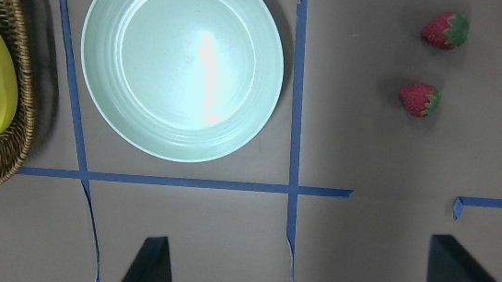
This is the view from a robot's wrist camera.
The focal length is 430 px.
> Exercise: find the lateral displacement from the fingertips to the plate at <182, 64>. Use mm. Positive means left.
+100
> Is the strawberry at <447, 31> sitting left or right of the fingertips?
right
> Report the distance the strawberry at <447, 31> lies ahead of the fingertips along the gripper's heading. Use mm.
228
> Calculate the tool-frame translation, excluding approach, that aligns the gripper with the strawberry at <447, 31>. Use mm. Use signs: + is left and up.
[-135, +87]
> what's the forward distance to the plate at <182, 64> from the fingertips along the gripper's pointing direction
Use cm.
28.0
